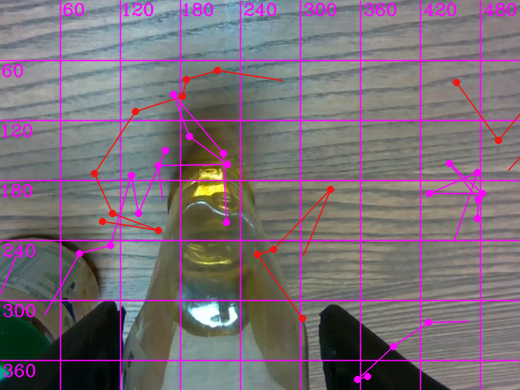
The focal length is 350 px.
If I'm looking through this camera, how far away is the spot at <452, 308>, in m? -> Somewhere near 0.240m.
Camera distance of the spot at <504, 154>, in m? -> It's roughly 0.211m from the lens.
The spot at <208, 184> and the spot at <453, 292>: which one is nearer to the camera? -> That's the spot at <208, 184>.
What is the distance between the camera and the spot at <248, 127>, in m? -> 0.184m or so.
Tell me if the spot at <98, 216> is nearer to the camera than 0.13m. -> no
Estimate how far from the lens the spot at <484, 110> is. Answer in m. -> 0.201m.
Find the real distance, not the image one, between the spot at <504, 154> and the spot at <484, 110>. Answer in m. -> That's roughly 0.030m.
